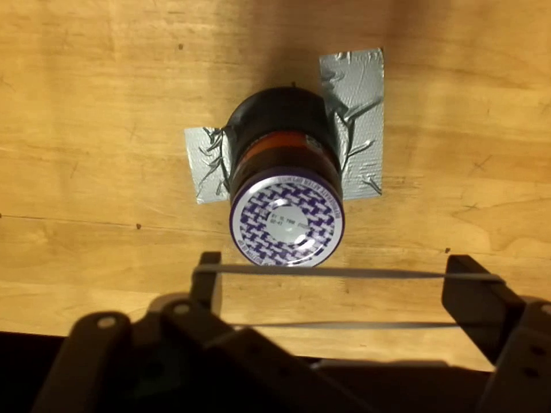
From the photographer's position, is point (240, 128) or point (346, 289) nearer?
point (240, 128)

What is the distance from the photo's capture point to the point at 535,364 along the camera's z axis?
8.9 centimetres

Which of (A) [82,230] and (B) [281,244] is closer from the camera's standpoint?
(B) [281,244]

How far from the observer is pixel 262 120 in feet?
0.982

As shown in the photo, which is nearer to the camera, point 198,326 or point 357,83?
point 198,326

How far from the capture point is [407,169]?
367 millimetres

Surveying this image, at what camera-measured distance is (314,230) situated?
24.0cm

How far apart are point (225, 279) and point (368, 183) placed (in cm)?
17.0

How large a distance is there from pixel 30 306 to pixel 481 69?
484 mm

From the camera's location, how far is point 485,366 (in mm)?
476

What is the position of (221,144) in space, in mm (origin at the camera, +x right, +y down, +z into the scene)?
(-46, -52, 356)

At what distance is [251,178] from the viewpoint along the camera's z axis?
23.7 cm

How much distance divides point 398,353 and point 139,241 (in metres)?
0.304

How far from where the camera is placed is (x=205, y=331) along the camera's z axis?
104mm

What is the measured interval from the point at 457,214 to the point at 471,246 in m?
0.039

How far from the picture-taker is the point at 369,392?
8.8 cm

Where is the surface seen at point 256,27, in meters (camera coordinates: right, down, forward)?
(-0.015, -0.134, 0.316)

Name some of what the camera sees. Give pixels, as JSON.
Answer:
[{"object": "pale rubber band", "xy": [334, 271]}]
